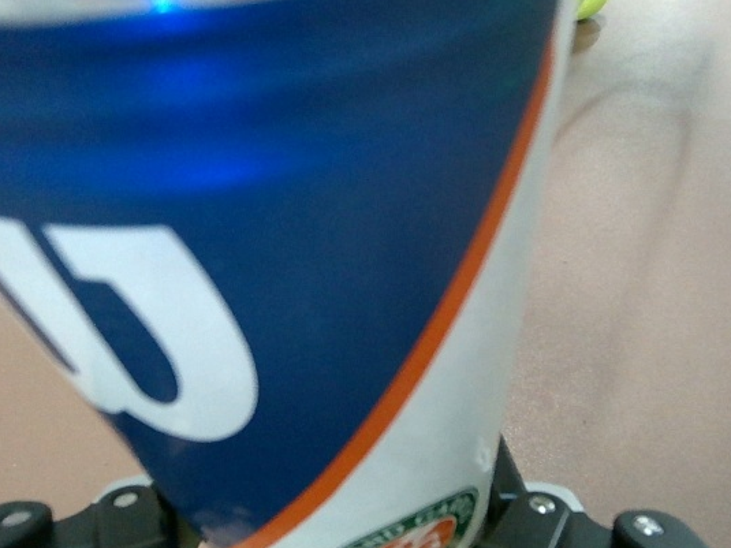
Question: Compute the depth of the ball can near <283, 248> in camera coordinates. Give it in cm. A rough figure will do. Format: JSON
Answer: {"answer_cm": 6}

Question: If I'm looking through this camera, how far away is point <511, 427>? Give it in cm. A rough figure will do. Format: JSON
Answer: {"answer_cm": 22}

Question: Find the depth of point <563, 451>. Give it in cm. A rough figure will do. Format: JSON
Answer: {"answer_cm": 21}

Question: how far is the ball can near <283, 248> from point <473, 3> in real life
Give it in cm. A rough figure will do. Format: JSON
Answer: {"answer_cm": 4}

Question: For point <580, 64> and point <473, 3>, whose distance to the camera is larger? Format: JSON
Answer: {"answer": "point <580, 64>"}

